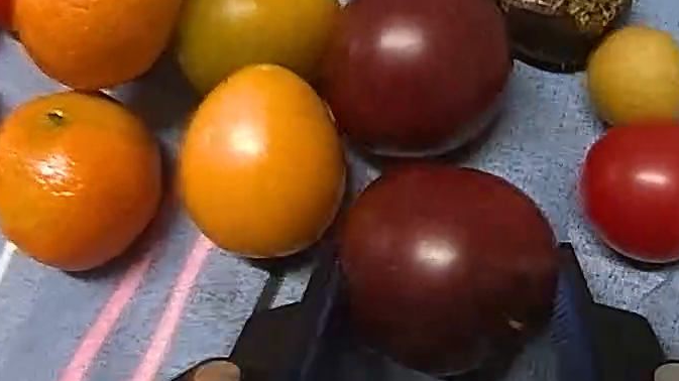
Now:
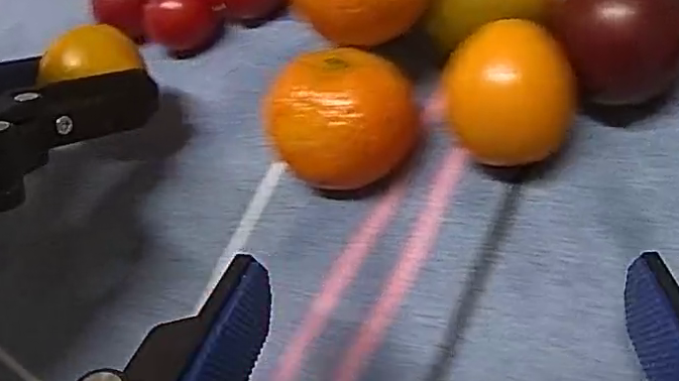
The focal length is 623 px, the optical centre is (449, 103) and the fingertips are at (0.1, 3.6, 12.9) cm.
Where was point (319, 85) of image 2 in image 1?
[34, 148]
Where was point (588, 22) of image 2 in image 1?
[374, 62]
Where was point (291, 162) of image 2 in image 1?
[12, 237]
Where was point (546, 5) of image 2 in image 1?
[329, 35]
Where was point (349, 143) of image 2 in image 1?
[67, 221]
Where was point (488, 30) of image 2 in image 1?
[236, 80]
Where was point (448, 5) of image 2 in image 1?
[197, 38]
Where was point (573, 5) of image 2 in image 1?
[360, 38]
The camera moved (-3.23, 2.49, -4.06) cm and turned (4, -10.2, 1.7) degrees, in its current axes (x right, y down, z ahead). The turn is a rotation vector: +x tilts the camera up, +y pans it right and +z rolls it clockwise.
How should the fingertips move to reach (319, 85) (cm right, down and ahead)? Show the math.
Match in image 1: (34, 148)
Lens distortion: too large to triangulate
Depth ≈ 16.5 cm
Right of the camera = (x − centre x) × depth / focal length = (319 − 449) × 16.5 / 623 = -3.4 cm
Down from the camera = (y − centre y) × depth / focal length = (85 − 103) × 16.5 / 623 = -0.5 cm
Offset = (right, down, depth) − fingertips = (-3.4, -0.5, 16.5) − (0.1, 3.6, 12.9) = (-3.5, -4.1, 3.6) cm
Between the fingers? no
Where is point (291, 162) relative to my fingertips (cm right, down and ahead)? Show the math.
Match in image 1: (12, 237)
Lens distortion: too large to triangulate
Depth ≈ 16.8 cm
Right of the camera = (x − centre x) × depth / focal length = (291 − 449) × 16.8 / 623 = -4.3 cm
Down from the camera = (y − centre y) × depth / focal length = (162 − 103) × 16.8 / 623 = 1.6 cm
Offset = (right, down, depth) − fingertips = (-4.3, 1.6, 16.8) − (0.1, 3.6, 12.9) = (-4.4, -2.0, 3.9) cm
Between the fingers? no
